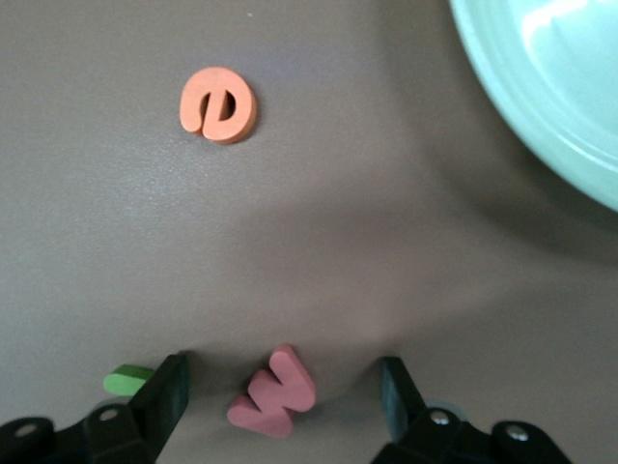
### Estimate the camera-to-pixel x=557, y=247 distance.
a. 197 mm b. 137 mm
b

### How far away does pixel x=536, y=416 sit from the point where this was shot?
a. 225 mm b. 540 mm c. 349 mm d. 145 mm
d

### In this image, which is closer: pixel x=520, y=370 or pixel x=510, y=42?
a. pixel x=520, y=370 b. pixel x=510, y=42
b

